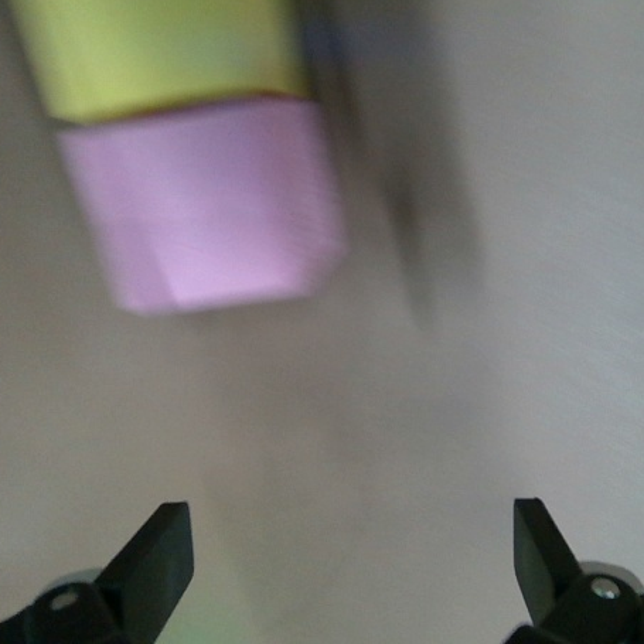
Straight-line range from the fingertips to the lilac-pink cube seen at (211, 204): 10.0 cm.
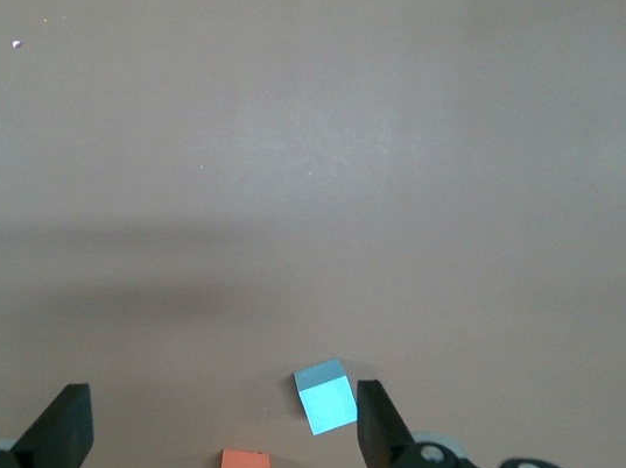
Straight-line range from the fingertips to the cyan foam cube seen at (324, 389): 41.0 cm.
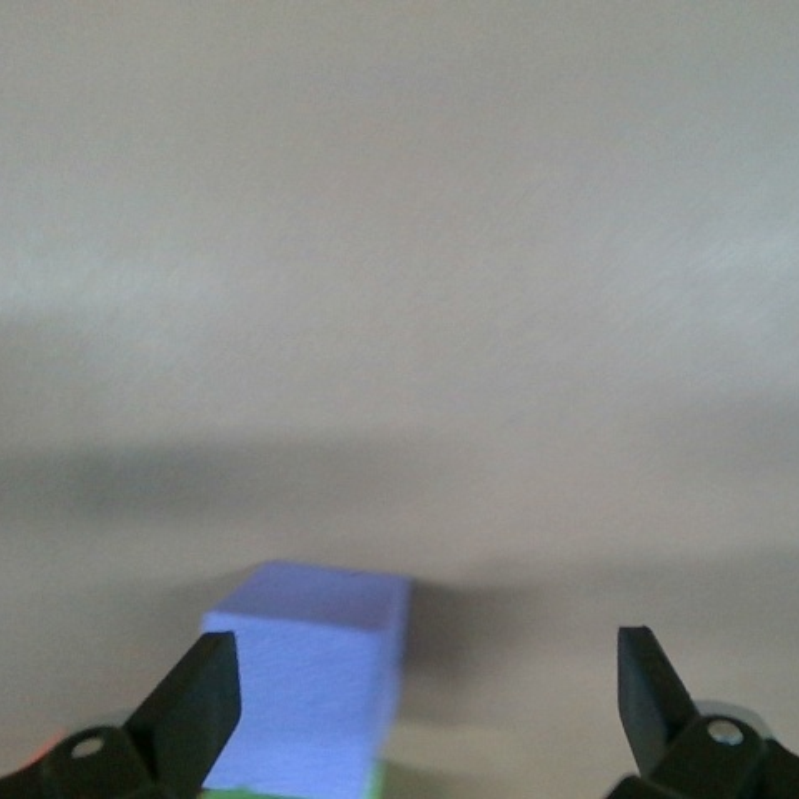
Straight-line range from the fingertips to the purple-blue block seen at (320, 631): 5.7 cm.
